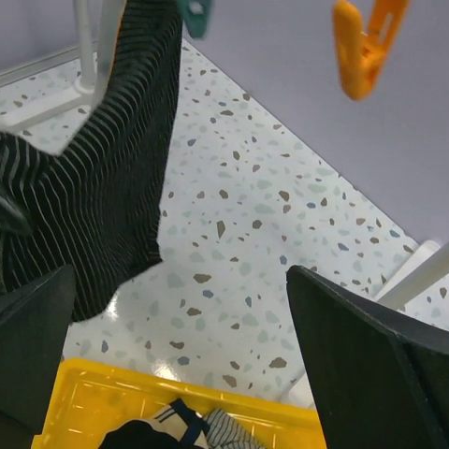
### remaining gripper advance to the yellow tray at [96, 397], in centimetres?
Still 4.8 centimetres.

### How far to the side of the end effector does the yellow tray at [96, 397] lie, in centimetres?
Roughly 10.6 centimetres left for the yellow tray at [96, 397].

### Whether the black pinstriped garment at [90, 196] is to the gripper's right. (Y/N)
N

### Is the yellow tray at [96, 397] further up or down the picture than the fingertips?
The yellow tray at [96, 397] is further down in the picture.

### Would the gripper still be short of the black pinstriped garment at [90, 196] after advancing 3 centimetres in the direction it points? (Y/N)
Y

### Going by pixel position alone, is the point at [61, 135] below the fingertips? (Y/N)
N.

